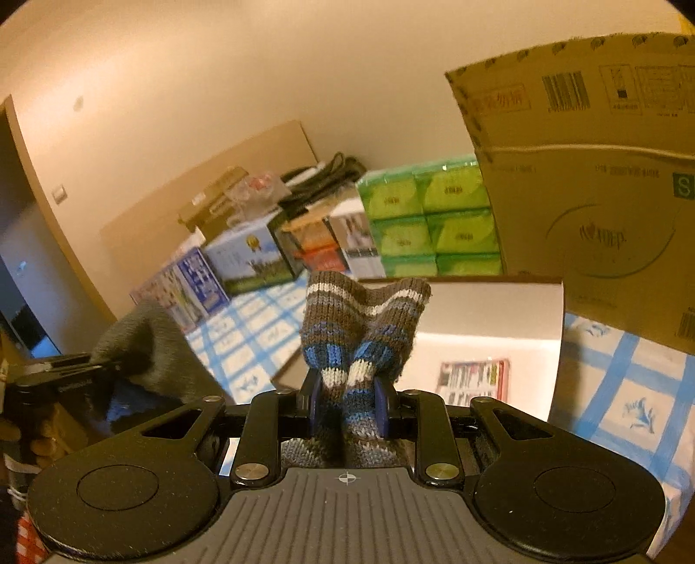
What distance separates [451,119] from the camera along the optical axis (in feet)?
3.274

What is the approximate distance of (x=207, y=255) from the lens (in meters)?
1.024

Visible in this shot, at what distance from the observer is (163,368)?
0.913ft

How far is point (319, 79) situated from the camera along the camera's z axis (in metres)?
1.385

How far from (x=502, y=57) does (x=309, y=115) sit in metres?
1.630

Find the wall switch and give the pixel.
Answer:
(59,193)

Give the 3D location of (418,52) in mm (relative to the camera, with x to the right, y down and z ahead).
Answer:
(257, -871, 888)

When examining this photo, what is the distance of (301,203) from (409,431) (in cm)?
143.3

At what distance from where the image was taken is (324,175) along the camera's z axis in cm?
156.3

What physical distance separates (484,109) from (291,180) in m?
1.328

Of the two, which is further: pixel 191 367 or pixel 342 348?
pixel 191 367

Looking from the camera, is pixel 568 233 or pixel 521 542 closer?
pixel 521 542

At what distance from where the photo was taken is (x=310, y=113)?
1.642 meters

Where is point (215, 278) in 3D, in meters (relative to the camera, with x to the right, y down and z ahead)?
(-0.438, -0.066, 1.026)

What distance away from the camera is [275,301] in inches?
36.45

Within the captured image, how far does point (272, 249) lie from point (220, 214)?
2.142ft

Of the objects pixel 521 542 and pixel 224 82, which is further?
pixel 224 82

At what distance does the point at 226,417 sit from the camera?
0.275ft
